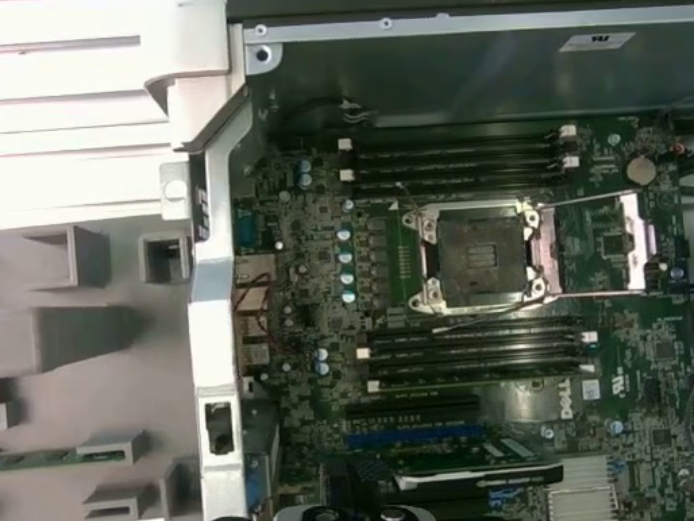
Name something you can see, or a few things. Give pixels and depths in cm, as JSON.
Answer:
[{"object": "grey tray", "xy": [37, 336], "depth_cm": 22.0}, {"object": "socket", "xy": [475, 258], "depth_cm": 36.6}]

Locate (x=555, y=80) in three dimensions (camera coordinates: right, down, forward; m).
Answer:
(0.118, -0.102, 0.312)

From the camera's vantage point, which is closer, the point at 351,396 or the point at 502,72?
the point at 502,72

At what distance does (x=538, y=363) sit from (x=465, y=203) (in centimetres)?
11.9

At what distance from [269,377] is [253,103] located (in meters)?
0.190

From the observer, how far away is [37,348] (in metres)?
0.220

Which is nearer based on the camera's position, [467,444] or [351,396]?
[467,444]

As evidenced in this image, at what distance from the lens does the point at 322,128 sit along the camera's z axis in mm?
360

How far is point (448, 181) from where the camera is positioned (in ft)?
1.211

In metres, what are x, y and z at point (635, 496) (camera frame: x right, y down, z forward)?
(0.195, 0.160, 0.366)

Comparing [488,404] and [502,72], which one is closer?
[502,72]

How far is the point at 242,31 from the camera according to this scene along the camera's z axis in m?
0.213

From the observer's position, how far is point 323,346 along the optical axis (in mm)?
356

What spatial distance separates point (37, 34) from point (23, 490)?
319mm

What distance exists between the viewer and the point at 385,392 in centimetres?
35.6

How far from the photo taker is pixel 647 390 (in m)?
0.371

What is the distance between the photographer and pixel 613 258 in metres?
0.376

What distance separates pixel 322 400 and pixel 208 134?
203 mm
